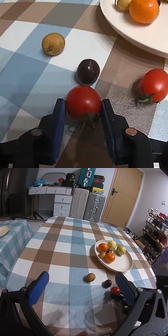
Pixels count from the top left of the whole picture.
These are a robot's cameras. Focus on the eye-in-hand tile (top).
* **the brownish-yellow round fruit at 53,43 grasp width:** 1.1 inches
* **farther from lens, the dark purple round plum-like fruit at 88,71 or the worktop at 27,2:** the worktop
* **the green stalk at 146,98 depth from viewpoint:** 4.7 inches
